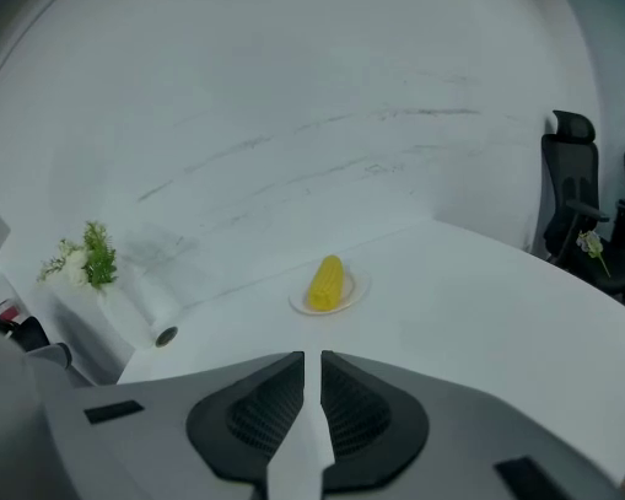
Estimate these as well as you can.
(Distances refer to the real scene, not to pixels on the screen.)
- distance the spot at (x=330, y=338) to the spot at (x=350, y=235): 299 millimeters
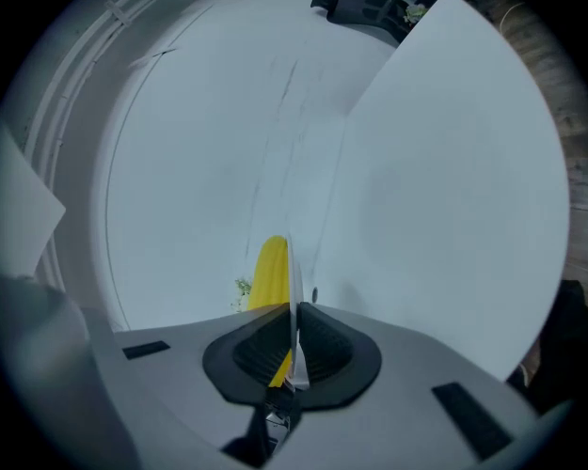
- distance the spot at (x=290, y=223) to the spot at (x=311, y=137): 398 millimeters
